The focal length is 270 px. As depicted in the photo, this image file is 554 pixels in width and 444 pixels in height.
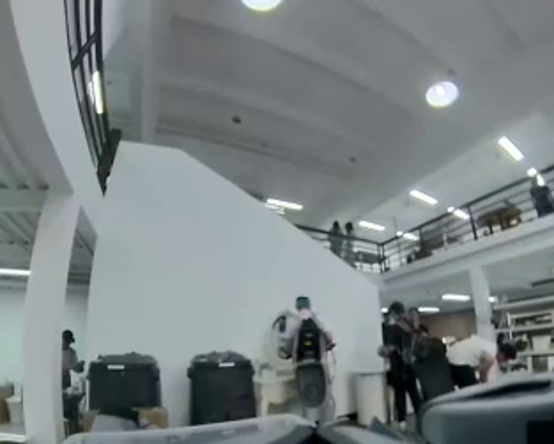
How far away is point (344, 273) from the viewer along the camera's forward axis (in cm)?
404.5

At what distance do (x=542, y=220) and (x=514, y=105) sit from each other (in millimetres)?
3005

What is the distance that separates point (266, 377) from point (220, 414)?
0.855 meters

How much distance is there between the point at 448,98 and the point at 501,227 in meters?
2.797

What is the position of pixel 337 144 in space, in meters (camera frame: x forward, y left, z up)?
(6.702, -1.458, 1.981)

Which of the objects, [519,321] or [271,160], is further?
[271,160]

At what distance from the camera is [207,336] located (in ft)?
8.822

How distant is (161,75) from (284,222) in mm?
3950

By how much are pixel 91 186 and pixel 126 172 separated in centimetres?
82.9

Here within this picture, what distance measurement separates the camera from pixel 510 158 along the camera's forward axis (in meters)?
5.900

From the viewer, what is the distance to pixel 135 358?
1.957 meters

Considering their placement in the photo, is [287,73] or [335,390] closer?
[335,390]

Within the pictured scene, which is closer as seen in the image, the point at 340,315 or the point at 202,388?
the point at 202,388

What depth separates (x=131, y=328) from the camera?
2.406 m

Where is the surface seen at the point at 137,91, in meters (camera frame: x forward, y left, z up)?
(4.209, 2.275, 2.231)

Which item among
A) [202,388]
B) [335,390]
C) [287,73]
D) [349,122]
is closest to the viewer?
[202,388]

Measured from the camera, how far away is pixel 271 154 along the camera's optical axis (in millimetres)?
7104

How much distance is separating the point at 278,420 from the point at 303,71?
5704mm

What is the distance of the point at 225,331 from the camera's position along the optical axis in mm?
2804

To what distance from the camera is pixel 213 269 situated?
121.59 inches

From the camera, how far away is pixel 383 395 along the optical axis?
266.3 centimetres

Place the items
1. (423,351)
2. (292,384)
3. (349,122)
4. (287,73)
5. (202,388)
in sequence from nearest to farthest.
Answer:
(423,351) < (202,388) < (292,384) < (287,73) < (349,122)

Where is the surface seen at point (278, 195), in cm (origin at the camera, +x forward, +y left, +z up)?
(856.5, -5.2, 83.8)
